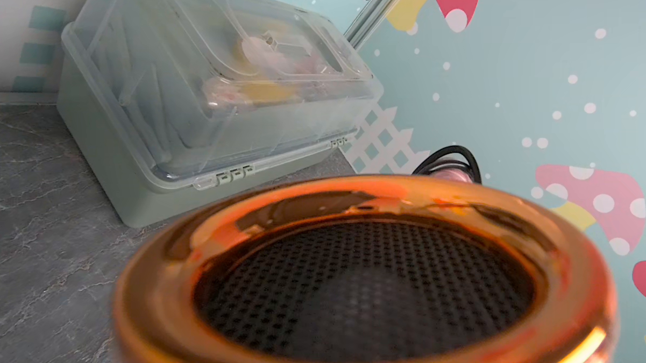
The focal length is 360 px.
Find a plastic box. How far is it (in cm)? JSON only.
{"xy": [218, 86], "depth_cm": 35.0}
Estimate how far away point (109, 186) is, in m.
0.411
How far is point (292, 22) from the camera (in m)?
0.563
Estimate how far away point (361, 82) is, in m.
0.612
